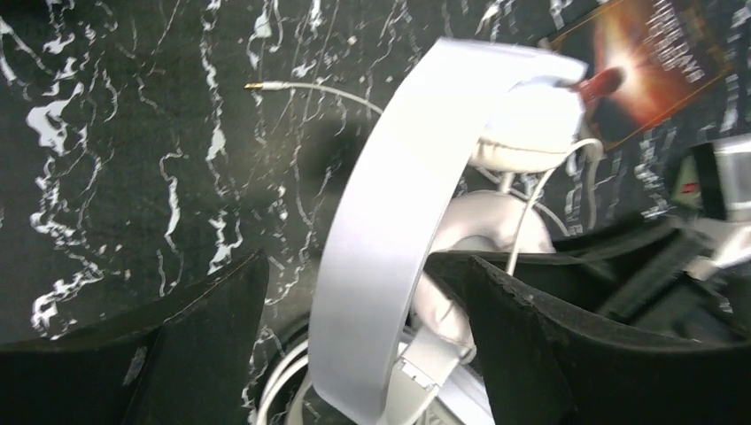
jaws left of the on-ear headphones @ <531, 133>? (yes/no)
yes
Will moving the gripper forward by 6 centimetres undershoot the on-ear headphones @ <531, 133> at the fingertips? (yes/no)
no
Which way must the on-ear headphones @ <531, 133> move to reach the headband @ <390, 204>, left or right?
left
Tell me whether the headband @ <390, 204> needs to go down or up in the image to reach the on-ear headphones @ <531, 133>.
up
